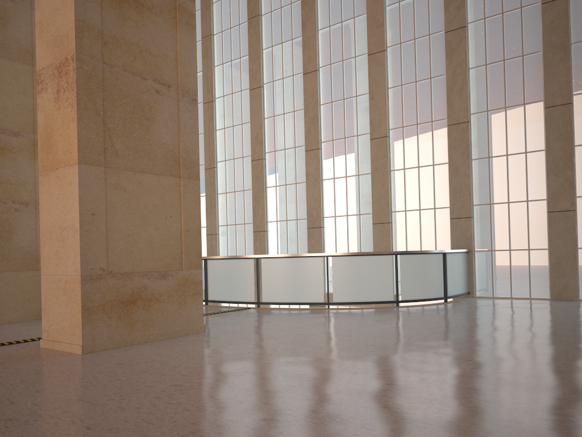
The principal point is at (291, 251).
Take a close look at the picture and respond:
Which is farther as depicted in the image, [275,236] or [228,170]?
[228,170]

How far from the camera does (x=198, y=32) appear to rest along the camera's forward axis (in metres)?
27.3

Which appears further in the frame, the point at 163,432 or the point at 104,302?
the point at 104,302

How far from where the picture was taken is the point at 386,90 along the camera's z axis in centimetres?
2041

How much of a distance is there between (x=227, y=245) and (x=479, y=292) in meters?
12.9

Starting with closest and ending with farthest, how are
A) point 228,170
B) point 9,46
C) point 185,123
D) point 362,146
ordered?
point 185,123
point 9,46
point 362,146
point 228,170

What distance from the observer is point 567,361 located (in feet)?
24.9

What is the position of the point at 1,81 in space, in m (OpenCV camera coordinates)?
(-8.39, -4.92, 14.57)

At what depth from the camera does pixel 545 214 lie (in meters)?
17.0

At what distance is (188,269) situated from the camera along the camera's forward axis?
37.3 feet

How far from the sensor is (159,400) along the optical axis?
6.08 metres

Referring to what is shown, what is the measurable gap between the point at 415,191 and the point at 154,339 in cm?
1283

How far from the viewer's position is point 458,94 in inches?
734

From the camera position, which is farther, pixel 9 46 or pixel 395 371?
pixel 9 46

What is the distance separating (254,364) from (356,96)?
16.1 metres

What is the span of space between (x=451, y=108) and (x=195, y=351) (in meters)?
14.2

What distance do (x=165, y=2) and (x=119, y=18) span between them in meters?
1.41

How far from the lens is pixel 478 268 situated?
18.4 meters

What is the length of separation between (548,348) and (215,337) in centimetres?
646

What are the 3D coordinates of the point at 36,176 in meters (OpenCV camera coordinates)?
(-7.72, -2.29, 15.27)

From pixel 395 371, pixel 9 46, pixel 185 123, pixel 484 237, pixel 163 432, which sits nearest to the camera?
pixel 163 432

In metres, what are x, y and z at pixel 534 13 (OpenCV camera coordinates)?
(8.33, -8.13, 17.20)

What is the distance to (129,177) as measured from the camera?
10.2m
